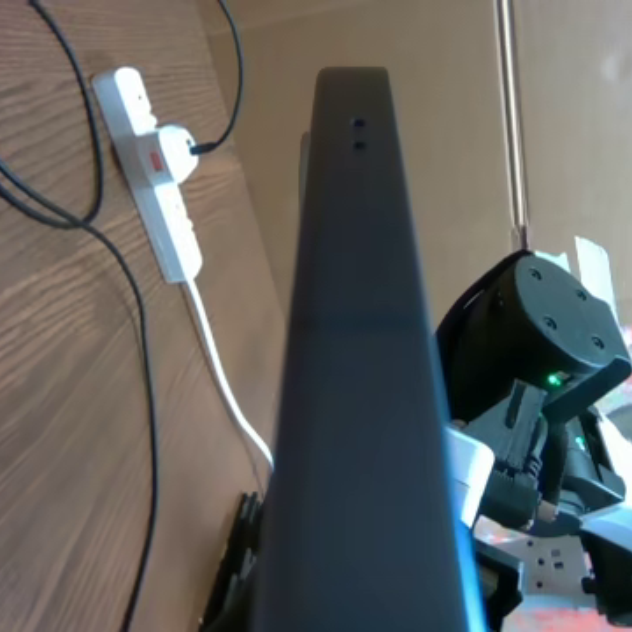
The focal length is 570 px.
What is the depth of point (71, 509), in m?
0.39
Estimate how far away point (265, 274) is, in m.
0.95
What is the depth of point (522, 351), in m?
0.23
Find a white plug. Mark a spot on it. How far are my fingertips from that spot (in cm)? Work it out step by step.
Where the fingertips would meet: pixel (352, 519), depth ≈ 9.5 cm
White plug: pixel (158, 160), depth ≈ 51.7 cm
Forward = object depth - fingertip depth = 51.7 - 9.5 = 42.2 cm
Right of the fingertips ≈ -18.0 cm
Down from the fingertips ≈ -17.6 cm
Straight-line distance = sqrt(forward^2 + right^2 + down^2) = sqrt(42.2^2 + (-18.0)^2 + (-17.6)^2) = 49.1 cm
